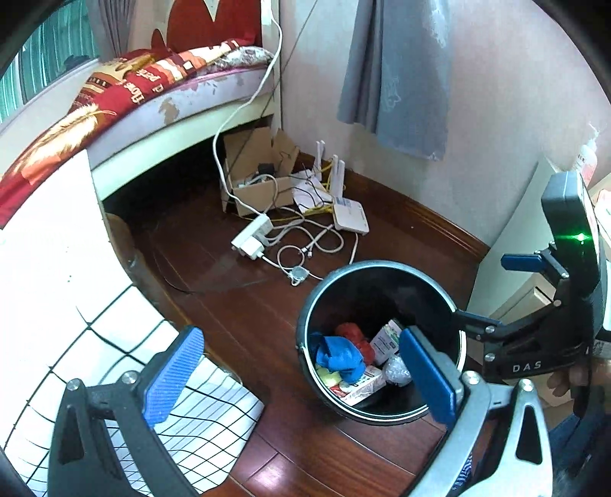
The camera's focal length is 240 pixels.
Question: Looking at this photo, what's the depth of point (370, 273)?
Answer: 35.5 centimetres

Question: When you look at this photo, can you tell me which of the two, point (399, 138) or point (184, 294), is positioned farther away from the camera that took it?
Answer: point (184, 294)

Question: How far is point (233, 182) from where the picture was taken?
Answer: 86.1 centimetres

